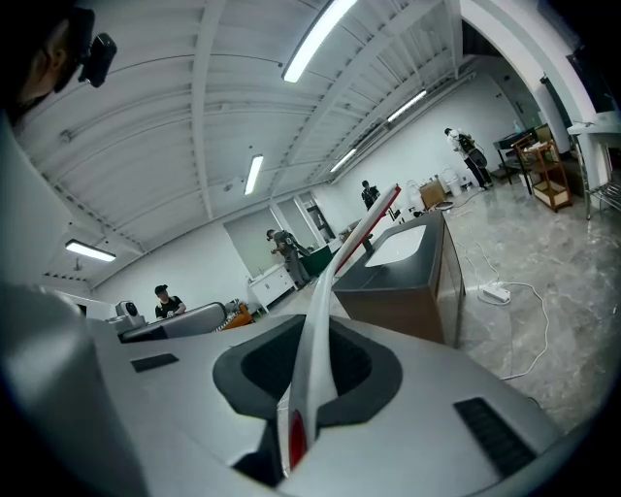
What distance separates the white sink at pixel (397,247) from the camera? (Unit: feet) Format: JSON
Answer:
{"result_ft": 2.6}
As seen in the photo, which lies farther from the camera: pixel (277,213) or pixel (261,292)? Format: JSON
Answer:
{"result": "pixel (277,213)"}
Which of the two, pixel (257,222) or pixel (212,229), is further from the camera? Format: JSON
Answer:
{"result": "pixel (257,222)"}
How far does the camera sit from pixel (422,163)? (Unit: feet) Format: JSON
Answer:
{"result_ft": 11.5}
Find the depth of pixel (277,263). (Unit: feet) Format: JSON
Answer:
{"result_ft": 14.1}
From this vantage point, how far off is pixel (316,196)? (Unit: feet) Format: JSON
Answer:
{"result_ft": 18.4}
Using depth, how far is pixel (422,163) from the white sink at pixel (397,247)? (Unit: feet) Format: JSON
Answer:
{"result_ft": 15.1}
